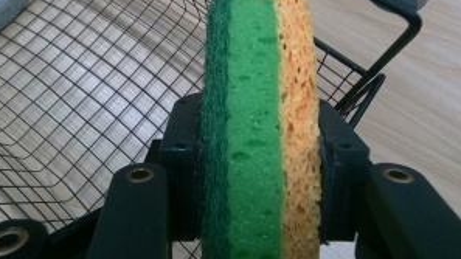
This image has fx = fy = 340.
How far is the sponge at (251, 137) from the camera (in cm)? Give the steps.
True size: about 2.7 cm
Edges: (202, 137), (317, 137)
Size in the image = 317 - 202 = 115 px
Depth = focal length * true size / size in the image = 340 * 2.7 / 115 = 8.0 cm
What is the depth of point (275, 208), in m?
0.07
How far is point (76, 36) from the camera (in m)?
0.24
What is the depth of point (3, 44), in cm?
23.8
